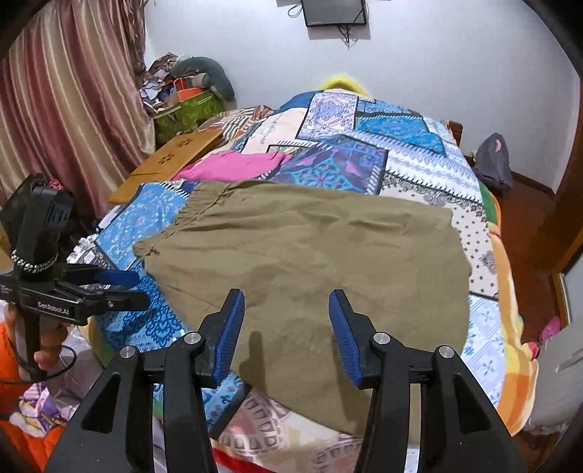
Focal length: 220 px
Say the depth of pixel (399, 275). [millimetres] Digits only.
208
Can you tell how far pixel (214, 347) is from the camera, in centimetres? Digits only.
7.4
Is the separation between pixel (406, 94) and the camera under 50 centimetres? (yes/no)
No.
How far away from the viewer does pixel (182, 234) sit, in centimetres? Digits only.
22.9
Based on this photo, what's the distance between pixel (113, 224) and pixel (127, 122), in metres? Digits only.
1.552
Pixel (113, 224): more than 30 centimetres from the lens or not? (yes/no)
Yes.
